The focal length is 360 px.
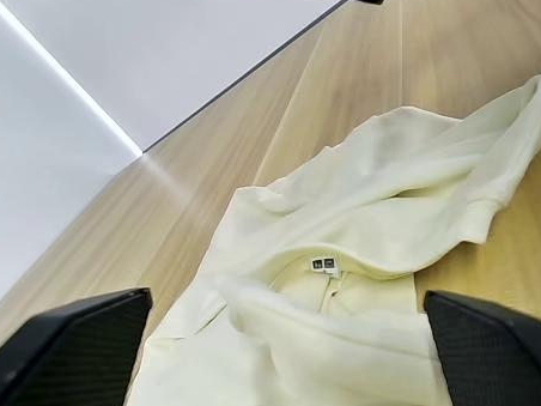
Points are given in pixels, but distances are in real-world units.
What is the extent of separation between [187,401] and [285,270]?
9.2 cm

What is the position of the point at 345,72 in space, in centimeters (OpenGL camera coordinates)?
(9.1, 15.4, -46.4)

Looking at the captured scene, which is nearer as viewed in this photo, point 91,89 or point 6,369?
point 6,369

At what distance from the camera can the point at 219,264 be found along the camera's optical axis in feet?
0.916

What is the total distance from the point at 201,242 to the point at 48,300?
28.4cm

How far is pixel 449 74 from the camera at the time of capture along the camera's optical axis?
305 mm

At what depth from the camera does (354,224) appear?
0.659 ft

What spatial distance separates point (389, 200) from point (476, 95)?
120 millimetres

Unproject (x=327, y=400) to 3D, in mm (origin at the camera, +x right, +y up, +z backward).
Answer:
(23, -81, -138)

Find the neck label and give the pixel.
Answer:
(322, 265)

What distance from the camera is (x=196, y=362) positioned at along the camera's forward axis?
0.206 m

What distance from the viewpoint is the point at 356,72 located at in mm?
440

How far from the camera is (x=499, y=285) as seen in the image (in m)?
0.141

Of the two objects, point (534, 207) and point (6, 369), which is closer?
point (6, 369)

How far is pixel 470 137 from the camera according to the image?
0.665 feet

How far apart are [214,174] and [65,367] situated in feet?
1.349

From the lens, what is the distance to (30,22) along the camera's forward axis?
91.4cm

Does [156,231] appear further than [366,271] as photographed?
Yes
